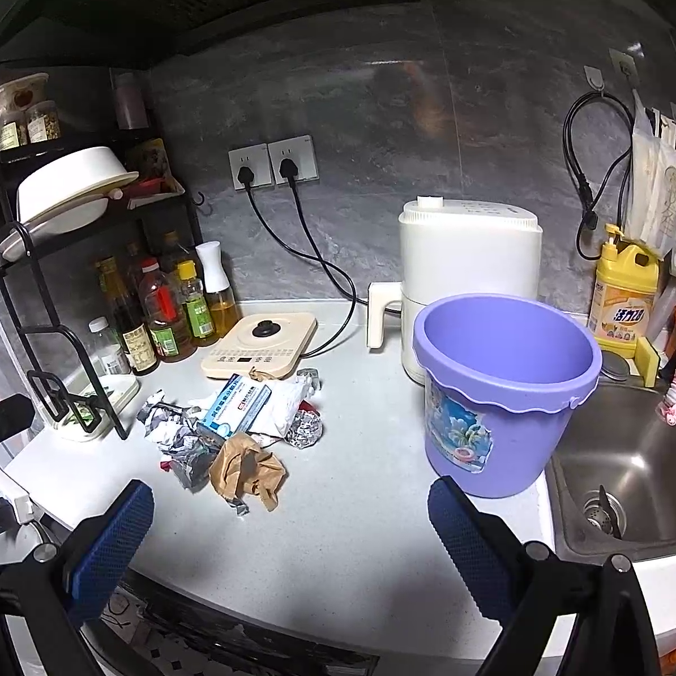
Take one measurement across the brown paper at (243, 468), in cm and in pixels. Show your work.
Physical size ≈ 8.0 cm
Endpoints: (214, 461), (282, 479)
Size in the image = √((282 − 214)² + (479 − 461)²) = 70 px
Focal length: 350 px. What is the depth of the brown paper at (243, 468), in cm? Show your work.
Depth = focal length × physical size ÷ size in the image = 350 × 8.0 ÷ 70 = 40.0 cm
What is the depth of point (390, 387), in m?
0.511
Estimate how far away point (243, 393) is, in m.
0.469
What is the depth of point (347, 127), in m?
0.489
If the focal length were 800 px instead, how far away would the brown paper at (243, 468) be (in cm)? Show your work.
Depth = focal length × physical size ÷ size in the image = 800 × 8.0 ÷ 70 = 91.4 cm
